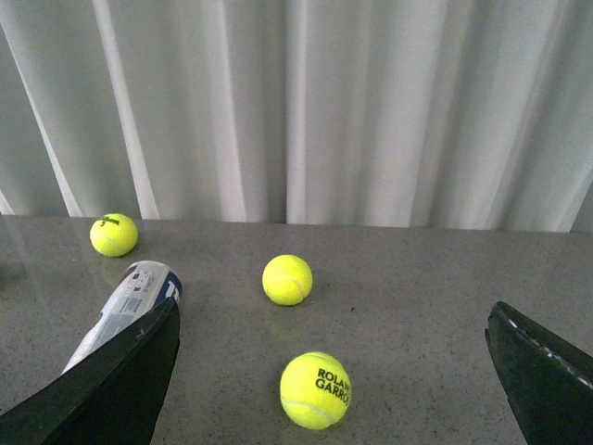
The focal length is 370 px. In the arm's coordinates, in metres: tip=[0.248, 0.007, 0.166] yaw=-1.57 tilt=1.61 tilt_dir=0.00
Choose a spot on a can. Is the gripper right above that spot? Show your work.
Can: at (125, 307)
Spot straight below the gripper: below the image
Offset right in the image ≈ -0.200 m
Offset up in the image ≈ 0.234 m
Image right, in the arm's axes = (cos(yaw), sin(yaw)) = (cos(-1.57), sin(-1.57)) = (0.001, -1.000)
Image up, in the arm's axes = (-sin(yaw), cos(yaw)) = (1.000, 0.001)
Move = offset right × image right + offset up × image up = -0.200 × (0.001, -1.000) + 0.234 × (1.000, 0.001) = (0.234, 0.200) m
Target = tip + move = (0.248, 0.007) + (0.234, 0.200) = (0.482, 0.207) m
Distance to move = √(0.234² + 0.200²) = 0.308 m
Lined up (within 0.02 m)? 0.308 ≥ 0.02, so no
